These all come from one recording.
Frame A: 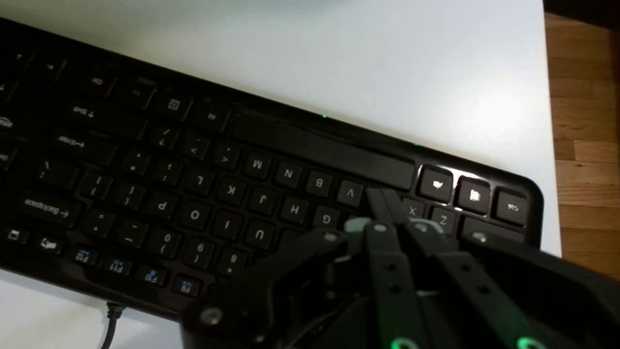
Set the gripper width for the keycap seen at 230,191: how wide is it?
1.4 centimetres
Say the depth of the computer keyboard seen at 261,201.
20.4 centimetres
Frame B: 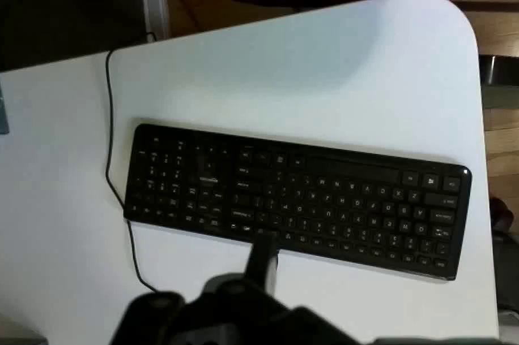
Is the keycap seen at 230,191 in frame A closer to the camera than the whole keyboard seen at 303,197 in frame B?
Yes
